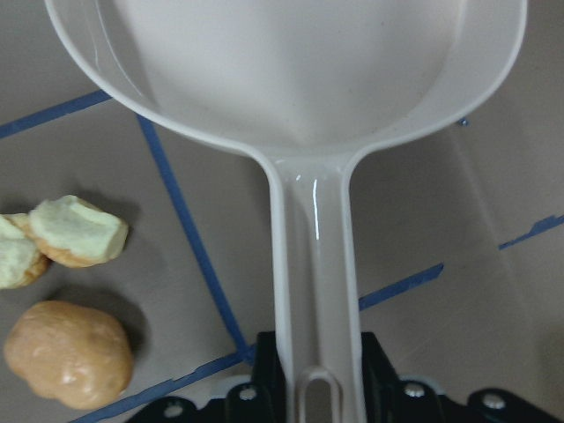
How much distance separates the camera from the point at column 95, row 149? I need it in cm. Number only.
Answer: 33
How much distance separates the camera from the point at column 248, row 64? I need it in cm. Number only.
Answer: 21
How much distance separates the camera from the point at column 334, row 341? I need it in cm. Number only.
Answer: 14
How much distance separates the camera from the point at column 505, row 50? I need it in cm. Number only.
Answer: 19
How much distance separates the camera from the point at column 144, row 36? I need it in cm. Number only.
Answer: 20
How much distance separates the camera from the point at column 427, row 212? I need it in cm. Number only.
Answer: 35
